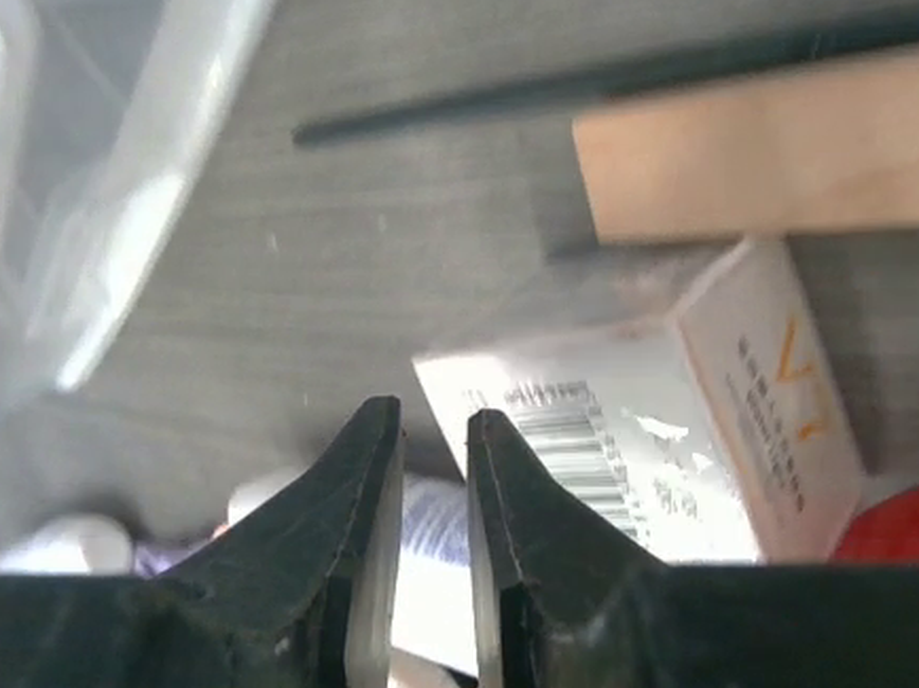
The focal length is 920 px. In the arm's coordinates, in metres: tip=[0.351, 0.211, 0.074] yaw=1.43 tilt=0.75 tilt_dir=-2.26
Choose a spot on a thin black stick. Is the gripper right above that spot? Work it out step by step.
Thin black stick: pixel (665, 70)
Spot straight below the gripper: (485, 386)
Gap right in the image ~ 0.005 m
Gap up in the image ~ 0.046 m
Image right, in the arm's axes = (cos(yaw), sin(yaw)) = (cos(1.43), sin(1.43)) = (0.140, 0.990)
Image up, in the arm's axes = (-sin(yaw), cos(yaw)) = (-0.990, 0.140)
Move = gap right * image right + gap up * image up = 0.005 * (0.140, 0.990) + 0.046 * (-0.990, 0.140) = (-0.045, 0.011) m
Target = tip + move = (0.351, 0.211) + (-0.045, 0.011) = (0.306, 0.222) m
Length of the move = sqrt((-0.045)**2 + 0.011**2) = 0.046 m
Lined up (within 0.02 m)? 0.046 >= 0.02, so no
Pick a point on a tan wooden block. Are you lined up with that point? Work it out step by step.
Tan wooden block: pixel (820, 138)
Spot straight below the gripper: (485, 386)
Gap right in the image ~ 0.037 m
Gap up in the image ~ 0.043 m
Image right, in the arm's axes = (cos(yaw), sin(yaw)) = (cos(1.43), sin(1.43)) = (0.140, 0.990)
Image up, in the arm's axes = (-sin(yaw), cos(yaw)) = (-0.990, 0.140)
Move = gap right * image right + gap up * image up = 0.037 * (0.140, 0.990) + 0.043 * (-0.990, 0.140) = (-0.037, 0.043) m
Target = tip + move = (0.351, 0.211) + (-0.037, 0.043) = (0.314, 0.254) m
Length of the move = sqrt((-0.037)**2 + 0.043**2) = 0.057 m
Lined up (within 0.02 m)? 0.057 >= 0.02, so no
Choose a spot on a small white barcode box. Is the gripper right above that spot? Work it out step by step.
Small white barcode box: pixel (651, 411)
Spot straight below the gripper: (485, 386)
Gap right in the image ~ 0.029 m
Gap up in the image ~ 0.006 m (as if seen from straight overhead; perspective puts the point's pixel below the landing spot)
Image right, in the arm's axes = (cos(yaw), sin(yaw)) = (cos(1.43), sin(1.43)) = (0.140, 0.990)
Image up, in the arm's axes = (-sin(yaw), cos(yaw)) = (-0.990, 0.140)
Move = gap right * image right + gap up * image up = 0.029 * (0.140, 0.990) + 0.006 * (-0.990, 0.140) = (-0.002, 0.030) m
Target = tip + move = (0.351, 0.211) + (-0.002, 0.030) = (0.349, 0.241) m
Length of the move = sqrt((-0.002)**2 + 0.030**2) = 0.030 m
Lined up (within 0.02 m)? 0.030 >= 0.02, so no
